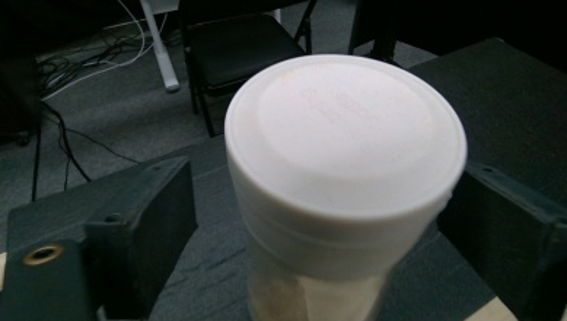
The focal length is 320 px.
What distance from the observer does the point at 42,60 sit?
2101 mm

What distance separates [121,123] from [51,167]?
0.380 metres

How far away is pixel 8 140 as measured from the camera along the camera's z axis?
5.316 feet

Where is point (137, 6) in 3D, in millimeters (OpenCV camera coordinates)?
(-1004, -1061, 2181)

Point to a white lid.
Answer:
[344, 133]

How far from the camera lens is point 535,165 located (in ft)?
0.845

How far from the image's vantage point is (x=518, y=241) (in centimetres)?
7.0

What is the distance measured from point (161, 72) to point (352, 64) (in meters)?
2.014

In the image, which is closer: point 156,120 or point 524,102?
point 524,102

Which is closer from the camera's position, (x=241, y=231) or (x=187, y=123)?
(x=241, y=231)

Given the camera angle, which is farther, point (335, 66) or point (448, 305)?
point (448, 305)

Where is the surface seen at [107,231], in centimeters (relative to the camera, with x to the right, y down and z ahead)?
(-3.7, 1.5, 6.6)

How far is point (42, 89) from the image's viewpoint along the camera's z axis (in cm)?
190.8

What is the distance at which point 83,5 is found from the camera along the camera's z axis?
2.037 m

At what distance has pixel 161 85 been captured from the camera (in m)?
1.909

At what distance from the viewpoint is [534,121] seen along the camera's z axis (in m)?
0.294

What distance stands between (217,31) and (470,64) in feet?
3.982

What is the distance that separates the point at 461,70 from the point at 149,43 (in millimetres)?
2301
